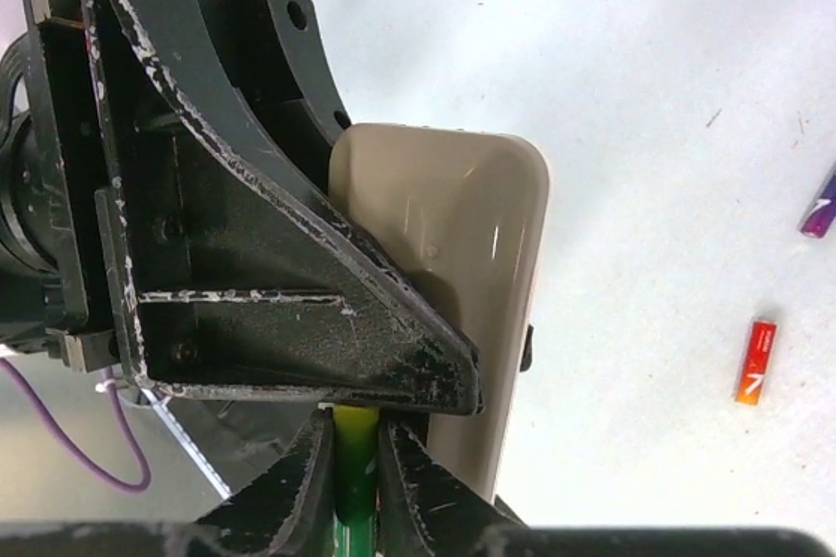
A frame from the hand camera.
Q: Say how far the tool tip is from the green battery at (354, 424). Use cm. Digits only.
A: 1.8
Q: hmm, the red battery at (764, 331)... left of my hand or right?
A: right
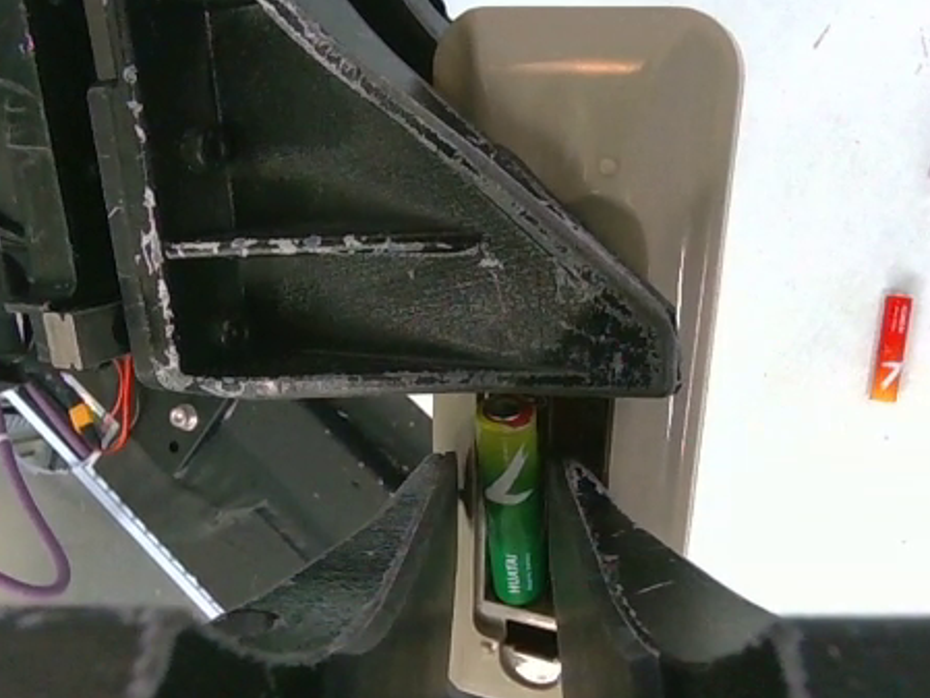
Q: Say how far the tool tip is from the red battery at (887, 371). Use cm. Digits only.
A: 23.3
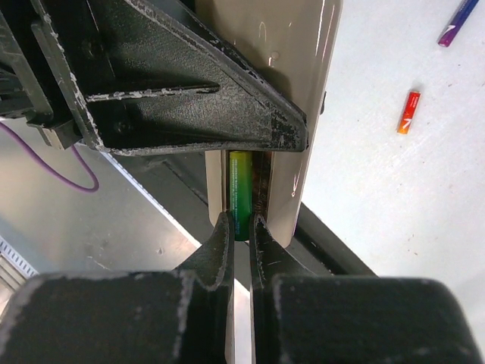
Q: Say how far the tool tip is from the red battery at (411, 104). Use cm. Digits only.
A: 25.3
